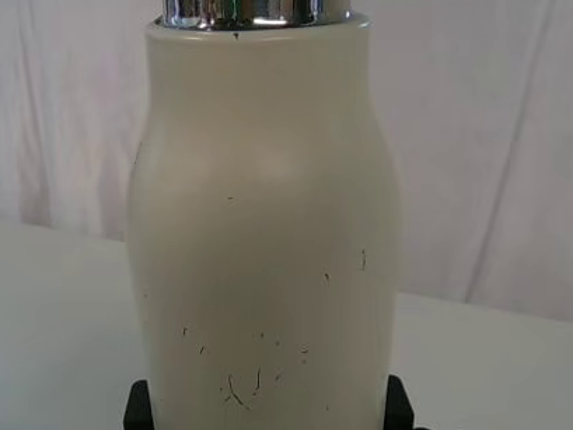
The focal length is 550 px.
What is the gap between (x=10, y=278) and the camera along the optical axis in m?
0.528

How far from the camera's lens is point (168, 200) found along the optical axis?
0.111 metres

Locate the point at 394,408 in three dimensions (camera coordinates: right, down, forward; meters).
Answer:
(0.030, 0.055, 0.159)

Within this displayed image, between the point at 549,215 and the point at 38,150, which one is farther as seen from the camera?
the point at 38,150

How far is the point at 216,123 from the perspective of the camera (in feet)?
0.342

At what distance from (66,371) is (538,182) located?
0.406m

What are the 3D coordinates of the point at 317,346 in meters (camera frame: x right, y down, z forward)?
(0.007, 0.029, 0.122)

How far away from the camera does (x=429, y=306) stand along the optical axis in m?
0.490

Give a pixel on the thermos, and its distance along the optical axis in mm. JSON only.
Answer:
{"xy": [264, 287], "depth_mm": 113}

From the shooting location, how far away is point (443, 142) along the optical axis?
1.602 feet

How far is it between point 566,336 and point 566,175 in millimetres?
130

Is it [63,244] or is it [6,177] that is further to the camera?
[6,177]

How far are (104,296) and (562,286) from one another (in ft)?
1.337

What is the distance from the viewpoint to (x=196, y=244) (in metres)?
0.110

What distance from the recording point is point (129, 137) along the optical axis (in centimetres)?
62.1

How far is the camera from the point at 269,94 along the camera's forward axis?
102mm

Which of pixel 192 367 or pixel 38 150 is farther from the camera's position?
pixel 38 150
